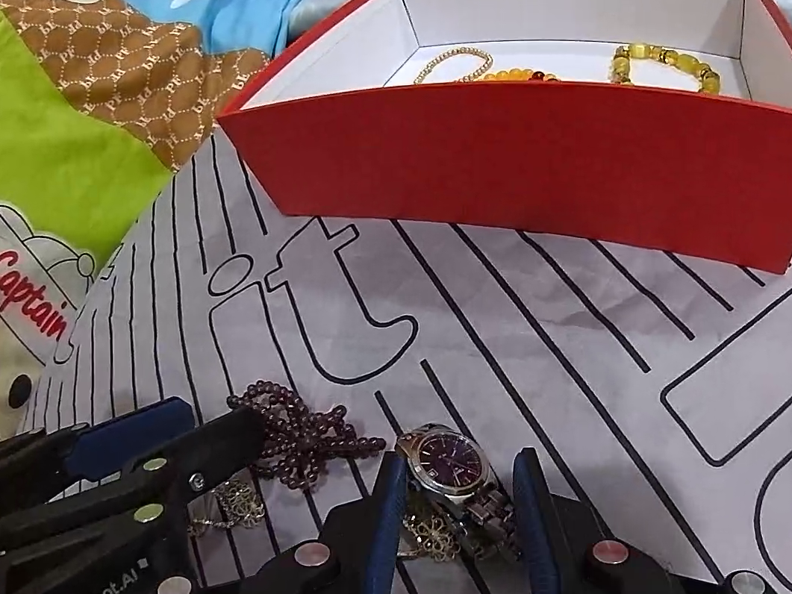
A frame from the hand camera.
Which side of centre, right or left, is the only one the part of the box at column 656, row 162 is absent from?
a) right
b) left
b
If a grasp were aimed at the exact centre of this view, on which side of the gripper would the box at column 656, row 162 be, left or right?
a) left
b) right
b
